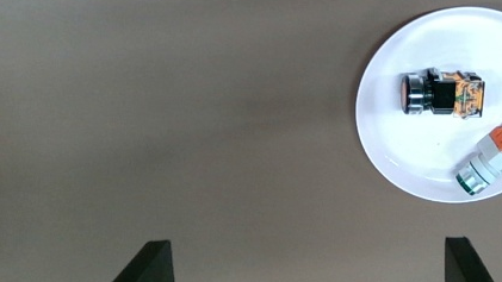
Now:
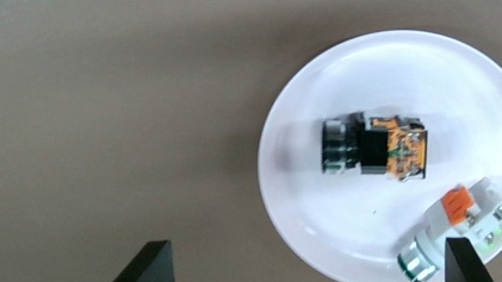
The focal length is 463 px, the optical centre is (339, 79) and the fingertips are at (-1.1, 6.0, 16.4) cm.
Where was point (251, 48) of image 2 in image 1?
[348, 20]
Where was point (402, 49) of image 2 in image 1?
[465, 20]
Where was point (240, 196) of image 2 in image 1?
[336, 134]
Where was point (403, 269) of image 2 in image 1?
[462, 185]
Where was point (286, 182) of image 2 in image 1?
[374, 122]
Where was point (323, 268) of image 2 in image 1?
[401, 186]
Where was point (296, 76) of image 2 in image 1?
[385, 43]
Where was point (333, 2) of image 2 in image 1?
out of view
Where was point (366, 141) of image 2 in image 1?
[439, 90]
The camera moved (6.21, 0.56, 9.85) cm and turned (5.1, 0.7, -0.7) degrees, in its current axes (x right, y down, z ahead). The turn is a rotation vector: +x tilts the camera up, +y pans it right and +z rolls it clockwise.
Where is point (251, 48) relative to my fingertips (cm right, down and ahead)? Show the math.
Same point in image 1: (348, 20)
Lens distortion: small
Corrected for the turn = (348, 20) rotated by (-5.1, -0.7, 0.7) degrees = (343, 62)
Shift in x = 343 - 251 = 92 px
Pixels from centre = 343 - 339 = 4 px
Depth = (focal length * move right - pixels from centre * move ahead) / shift = (463 * 6.21 - 4 * 9.85) / 92 = (2875.23 - 39.4) / 92 = 2835.83 / 92 = 30.8 cm
Right of the camera = (x - centre x) * depth / focal length = (251 - 339) * 30.8 / 463 = -5.9 cm
Down from the camera = (y - centre y) * depth / focal length = (48 - 79) * 30.8 / 463 = -2.1 cm
Offset = (right, down, depth) - fingertips = (-5.9, -2.1, 30.8) - (-1.1, 6.0, 16.4) = (-4.8, -8.1, 14.4) cm
Between the fingers? no
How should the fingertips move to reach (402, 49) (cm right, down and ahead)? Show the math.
Same point in image 1: (465, 20)
Lens distortion: small
Corrected for the turn = (465, 20) rotated by (-5.1, -0.7, 0.7) degrees = (459, 63)
Shift in x = 459 - 402 = 57 px
Pixels from centre = 459 - 339 = 120 px
Depth = (focal length * move right - pixels from centre * move ahead) / shift = (463 * 6.21 - 120 * 9.85) / 57 = (2875.23 - 1182) / 57 = 1693.23 / 57 = 29.7 cm
Right of the camera = (x - centre x) * depth / focal length = (402 - 339) * 29.7 / 463 = 4.0 cm
Down from the camera = (y - centre y) * depth / focal length = (49 - 79) * 29.7 / 463 = -1.9 cm
Offset = (right, down, depth) - fingertips = (4.0, -1.9, 29.7) - (-1.1, 6.0, 16.4) = (5.1, -7.9, 13.3) cm
Between the fingers? no
